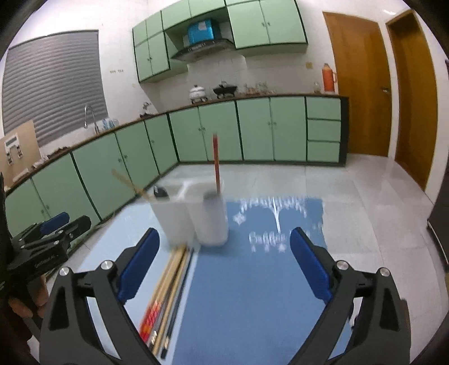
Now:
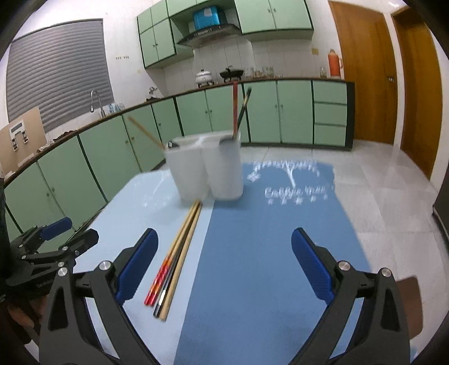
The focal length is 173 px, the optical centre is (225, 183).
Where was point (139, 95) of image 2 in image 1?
[133, 110]
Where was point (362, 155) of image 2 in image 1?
[356, 170]
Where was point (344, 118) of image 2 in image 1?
[338, 134]
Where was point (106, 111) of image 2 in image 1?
[100, 126]
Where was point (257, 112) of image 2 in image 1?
[250, 129]
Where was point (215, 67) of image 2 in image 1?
[209, 82]
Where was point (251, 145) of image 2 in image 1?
[244, 162]
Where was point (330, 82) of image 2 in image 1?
[324, 98]
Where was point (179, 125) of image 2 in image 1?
[172, 142]
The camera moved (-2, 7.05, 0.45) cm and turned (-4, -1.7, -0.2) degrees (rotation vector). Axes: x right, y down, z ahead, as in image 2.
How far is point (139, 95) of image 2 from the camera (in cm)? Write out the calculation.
In image 1: (133, 110)
Lens distortion: too large to triangulate
Estimated depth ≈ 202.6 cm
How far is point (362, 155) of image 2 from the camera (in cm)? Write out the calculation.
In image 1: (356, 170)
Lens distortion: too large to triangulate
Estimated depth ≈ 141.4 cm
